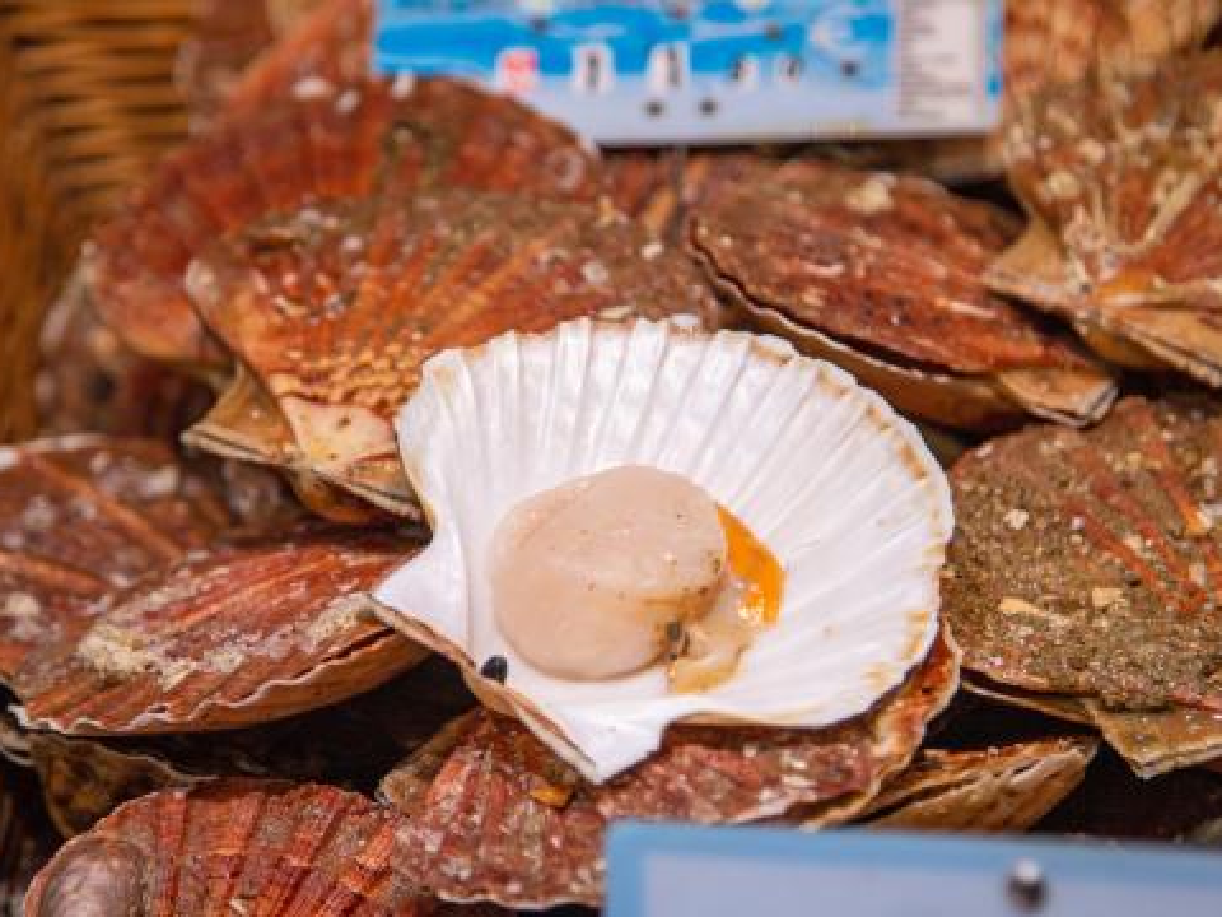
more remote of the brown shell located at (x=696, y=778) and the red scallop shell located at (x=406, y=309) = red scallop shell
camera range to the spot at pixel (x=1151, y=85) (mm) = 651
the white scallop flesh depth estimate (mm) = 528
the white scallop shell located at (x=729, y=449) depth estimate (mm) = 561
